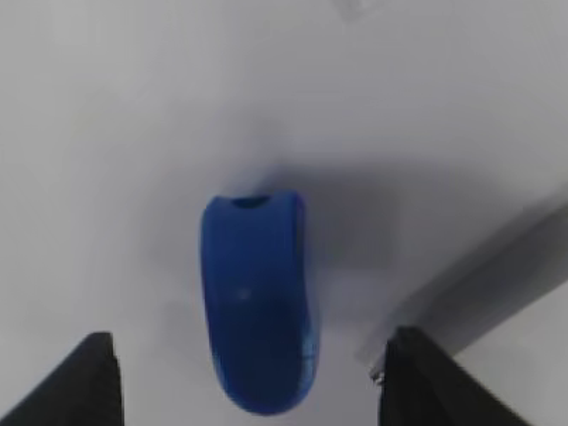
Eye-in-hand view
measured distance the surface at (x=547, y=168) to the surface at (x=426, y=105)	3 cm
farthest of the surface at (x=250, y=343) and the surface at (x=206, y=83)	the surface at (x=206, y=83)
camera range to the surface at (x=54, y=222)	16 cm
